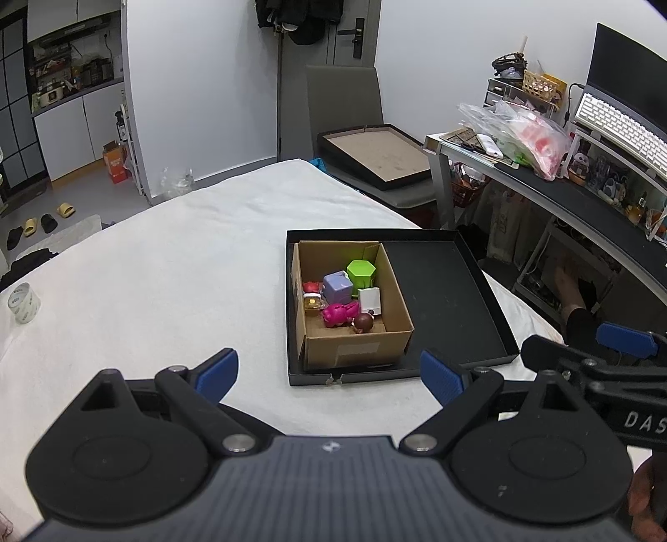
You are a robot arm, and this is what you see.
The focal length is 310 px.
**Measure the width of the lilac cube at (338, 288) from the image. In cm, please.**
5.2 centimeters

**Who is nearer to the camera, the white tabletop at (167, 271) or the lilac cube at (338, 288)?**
the lilac cube

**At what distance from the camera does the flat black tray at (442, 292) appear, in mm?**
619 millimeters

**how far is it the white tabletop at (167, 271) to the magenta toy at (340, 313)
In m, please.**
0.390 meters

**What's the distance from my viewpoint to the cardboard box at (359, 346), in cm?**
42.6 centimeters

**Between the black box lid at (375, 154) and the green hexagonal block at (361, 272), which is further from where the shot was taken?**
the black box lid

